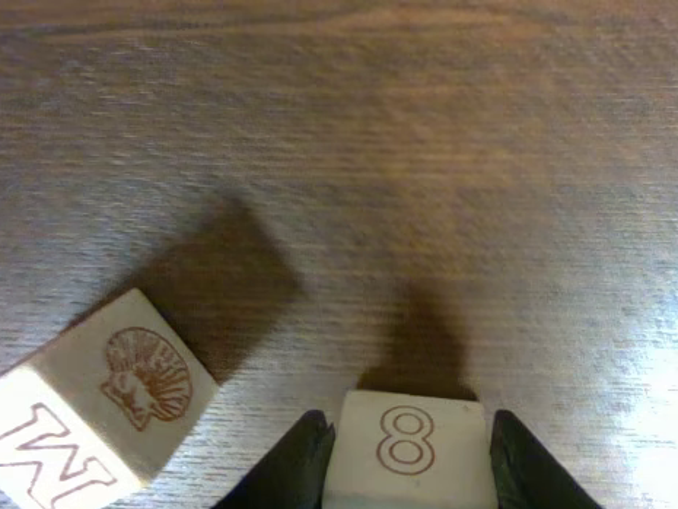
In the end effector frame, what up/down move lines me up with the small pale natural-wood alphabet cube located at <70, 429>? [centimetres]
up 1.1cm

The small pale natural-wood alphabet cube located at <70, 429>: left or right of the hand?
left

Work out how far the small pale natural-wood alphabet cube located at <70, 429> is from the camera's viewpoint. [centimetres]
8.1cm

